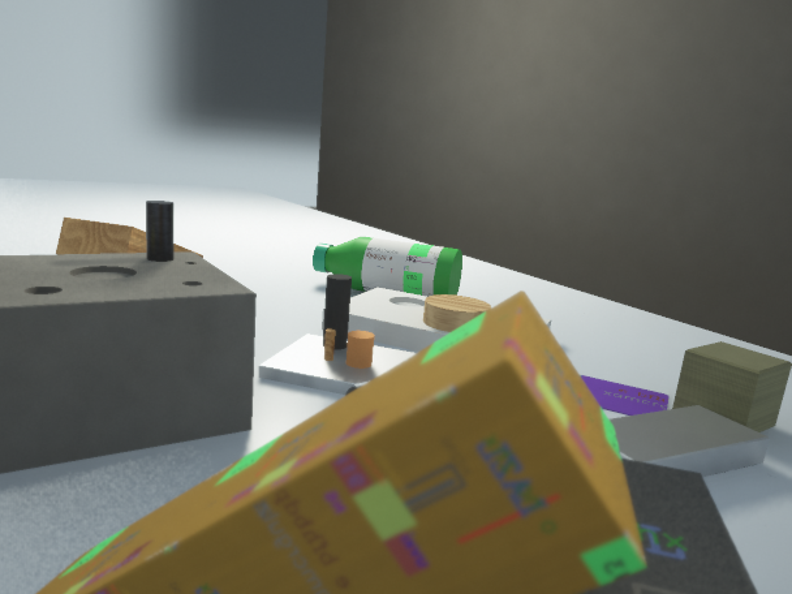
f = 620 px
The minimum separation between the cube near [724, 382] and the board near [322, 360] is 0.166 m.
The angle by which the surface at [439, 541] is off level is 90°.
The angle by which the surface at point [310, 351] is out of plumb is 90°.
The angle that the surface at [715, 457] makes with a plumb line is 0°.
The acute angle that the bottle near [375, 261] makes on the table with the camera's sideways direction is 18°.
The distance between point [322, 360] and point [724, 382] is 0.241 m.
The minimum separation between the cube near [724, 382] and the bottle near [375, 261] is 0.238 m.
